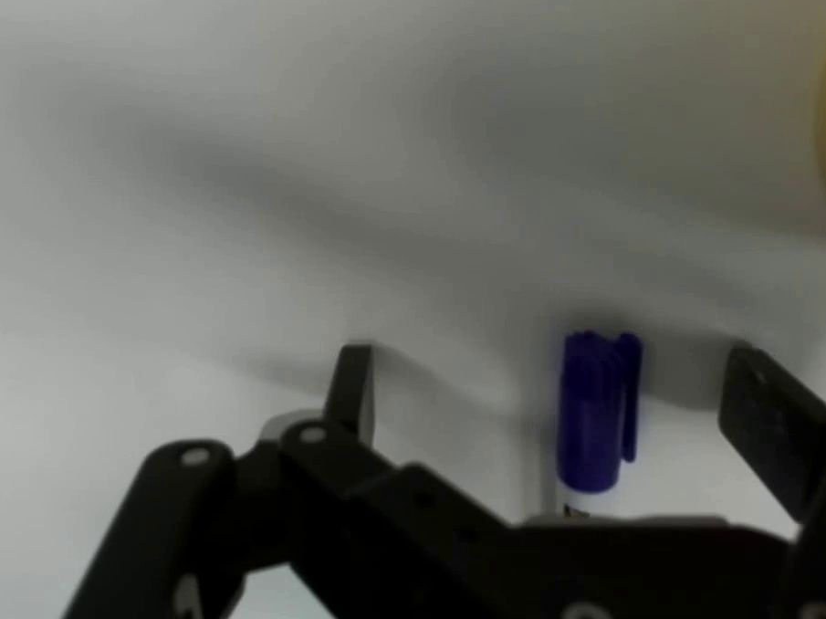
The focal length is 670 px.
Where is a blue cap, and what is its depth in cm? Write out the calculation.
Pixel: (590, 410)
Edge pixels: (593, 493), (603, 336)
Apparent span = √((603 - 593)² + (493 - 336)²) = 157 px
Physical span ≈ 3.9 cm
Distance from the camera = focal length · physical span / apparent span = 670 · 3.9 / 157 = 16.6 cm
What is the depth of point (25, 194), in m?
0.146
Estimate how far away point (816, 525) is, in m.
0.087
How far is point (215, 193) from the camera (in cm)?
14.4
